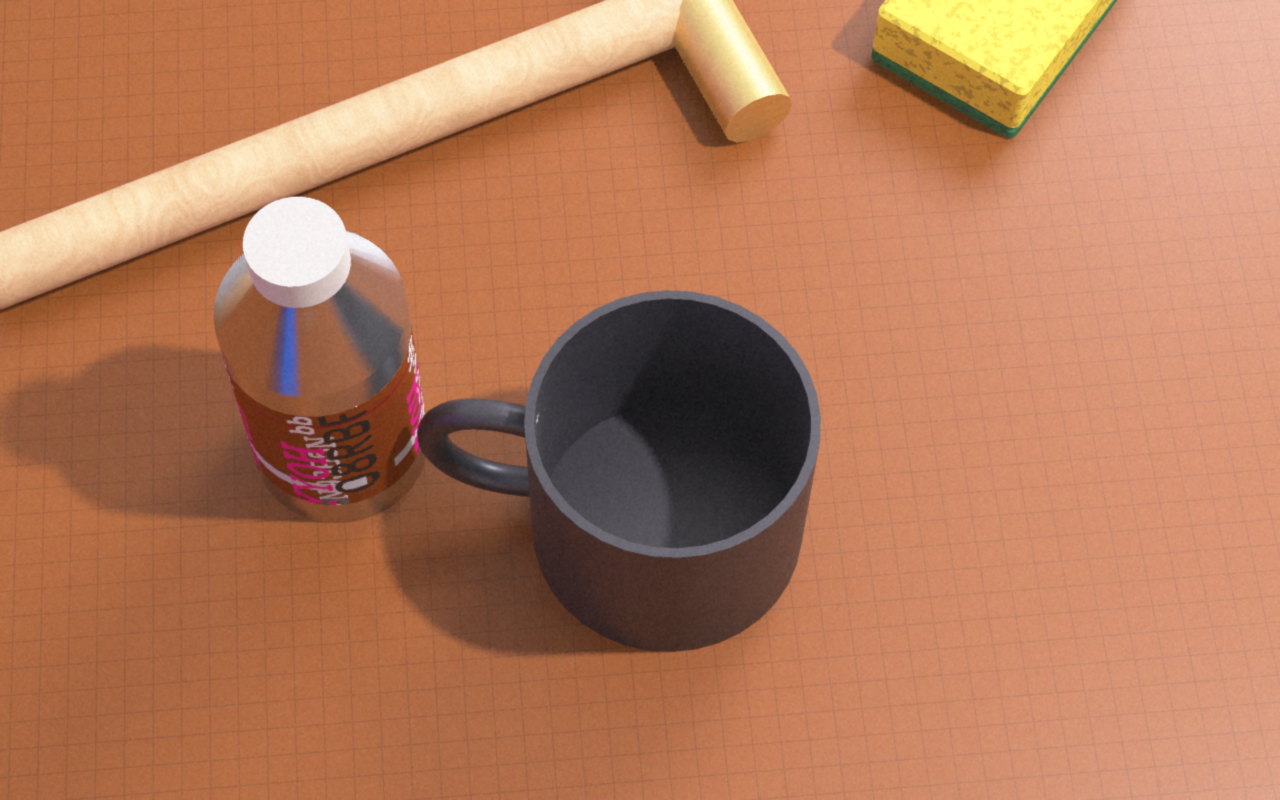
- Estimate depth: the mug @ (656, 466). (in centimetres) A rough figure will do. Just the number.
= 83
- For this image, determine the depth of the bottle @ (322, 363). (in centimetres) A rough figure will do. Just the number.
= 73
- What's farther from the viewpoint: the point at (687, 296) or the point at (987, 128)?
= point at (987, 128)
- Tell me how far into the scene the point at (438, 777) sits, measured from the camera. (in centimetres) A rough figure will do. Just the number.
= 78
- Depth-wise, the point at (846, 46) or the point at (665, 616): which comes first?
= point at (665, 616)
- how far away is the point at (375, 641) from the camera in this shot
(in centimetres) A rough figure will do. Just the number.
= 80
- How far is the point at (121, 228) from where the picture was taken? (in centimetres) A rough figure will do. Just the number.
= 85
